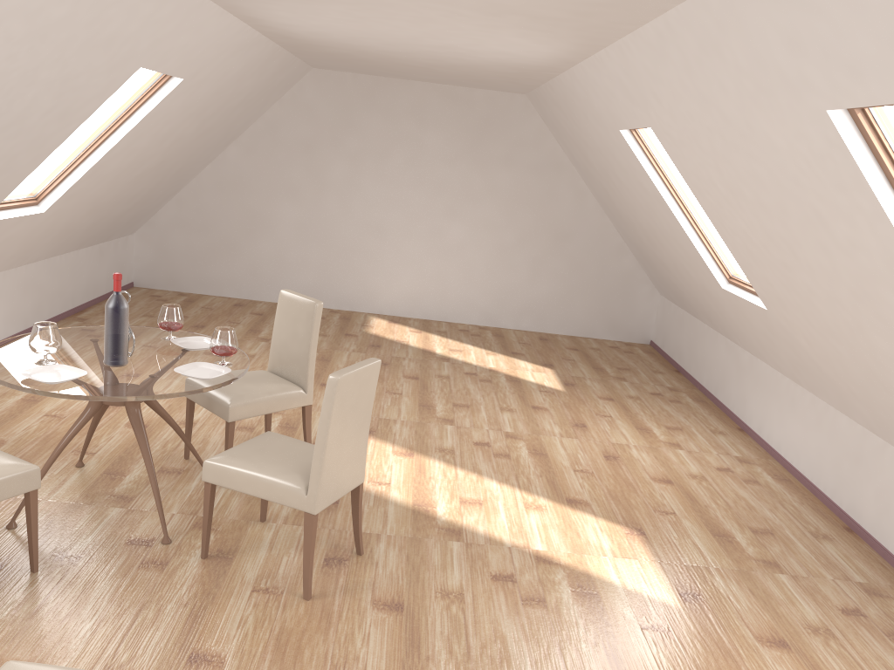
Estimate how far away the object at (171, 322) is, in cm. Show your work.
Edge pixels: (169, 303), (169, 340)
Actual span: about 19.8 cm
Apparent span = 340 - 303 = 37 px
Focal length: about 770 px
Distance = focal length * actual span / apparent span = 770 * 19.8 / 37 = 412.1 cm
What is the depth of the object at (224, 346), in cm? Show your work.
Edge pixels: (224, 326), (224, 366)
Actual span: about 19.7 cm
Apparent span = 366 - 326 = 40 px
Distance = focal length * actual span / apparent span = 770 * 19.7 / 40 = 379.2 cm
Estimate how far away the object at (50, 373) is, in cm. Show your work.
Edge pixels: (24, 376), (86, 371)
Actual span: about 27.1 cm
Apparent span = sqrt((86 - 24)^2 + (376 - 371)^2) = 62 px
Distance = focal length * actual span / apparent span = 770 * 27.1 / 62 = 336.6 cm
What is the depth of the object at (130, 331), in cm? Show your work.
Edge pixels: (123, 289), (131, 356)
Actual span: about 32.2 cm
Apparent span = sqrt((131 - 123)^2 + (356 - 289)^2) = 67 px
Distance = focal length * actual span / apparent span = 770 * 32.2 / 67 = 370.1 cm
